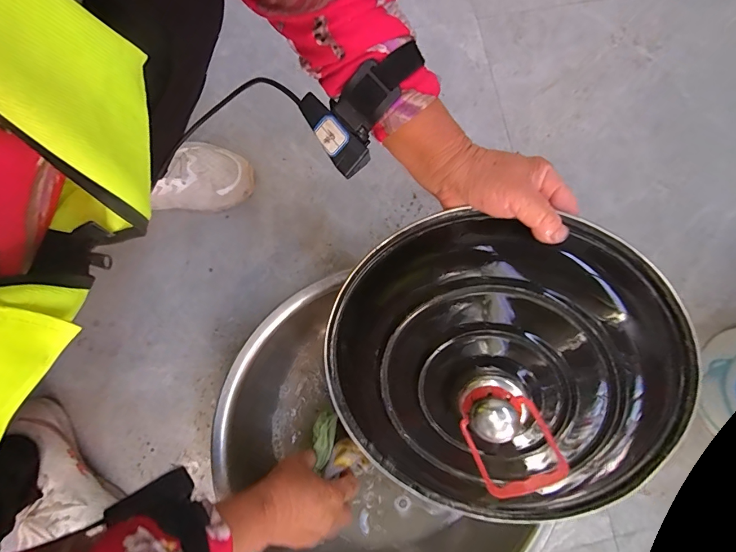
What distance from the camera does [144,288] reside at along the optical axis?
54.1 centimetres

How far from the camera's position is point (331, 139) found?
0.322 m

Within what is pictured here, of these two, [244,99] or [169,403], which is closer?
[169,403]

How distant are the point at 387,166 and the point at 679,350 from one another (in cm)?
41.7

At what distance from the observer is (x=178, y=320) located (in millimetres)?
541

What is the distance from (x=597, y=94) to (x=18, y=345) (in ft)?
2.472

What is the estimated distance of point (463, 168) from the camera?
30.5cm

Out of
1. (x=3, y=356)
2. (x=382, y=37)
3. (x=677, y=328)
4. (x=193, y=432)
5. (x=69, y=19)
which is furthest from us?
(x=193, y=432)

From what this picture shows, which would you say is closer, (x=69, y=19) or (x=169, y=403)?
(x=69, y=19)

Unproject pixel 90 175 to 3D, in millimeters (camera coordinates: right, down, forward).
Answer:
(-119, -43, 169)

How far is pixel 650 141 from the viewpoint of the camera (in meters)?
0.617

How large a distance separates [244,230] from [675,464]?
0.699 metres

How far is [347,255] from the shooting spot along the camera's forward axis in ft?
1.864

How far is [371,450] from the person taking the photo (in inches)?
16.74

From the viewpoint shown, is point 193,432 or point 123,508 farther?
point 193,432

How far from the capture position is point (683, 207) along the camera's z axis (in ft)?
1.988

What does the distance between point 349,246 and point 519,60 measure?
40.1 cm

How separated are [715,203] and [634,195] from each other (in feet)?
0.409

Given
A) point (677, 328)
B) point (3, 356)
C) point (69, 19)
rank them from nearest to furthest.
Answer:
point (69, 19) → point (3, 356) → point (677, 328)

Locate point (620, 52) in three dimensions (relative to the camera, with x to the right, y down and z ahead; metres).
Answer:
(0.406, -0.361, 0.634)

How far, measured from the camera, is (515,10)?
0.632 meters

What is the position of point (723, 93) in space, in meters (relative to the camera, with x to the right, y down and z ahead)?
(0.560, -0.288, 0.621)
